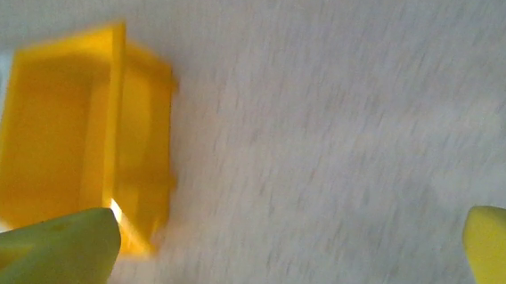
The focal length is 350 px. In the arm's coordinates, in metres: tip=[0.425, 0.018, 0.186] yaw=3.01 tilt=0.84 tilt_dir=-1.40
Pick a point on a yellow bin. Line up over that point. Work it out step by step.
Yellow bin: pixel (78, 127)
Where the gripper would land: (365, 218)
Gap right in the picture ≈ -0.271 m
Gap up in the picture ≈ 0.085 m
Picture right, in the arm's axes = (cos(yaw), sin(yaw)) = (cos(3.01), sin(3.01)) = (-0.991, 0.131)
Picture up, in the arm's axes = (-sin(yaw), cos(yaw)) = (-0.131, -0.991)
Move = gap right × picture right + gap up × picture up = -0.271 × (-0.991, 0.131) + 0.085 × (-0.131, -0.991) = (0.257, -0.120) m
New position = tip + move = (0.425, 0.018) + (0.257, -0.120) = (0.682, -0.102) m
Distance to move = √(0.257² + (-0.120)²) = 0.284 m
Already lined up (within 0.02 m)? 0.284 ≥ 0.02, so no
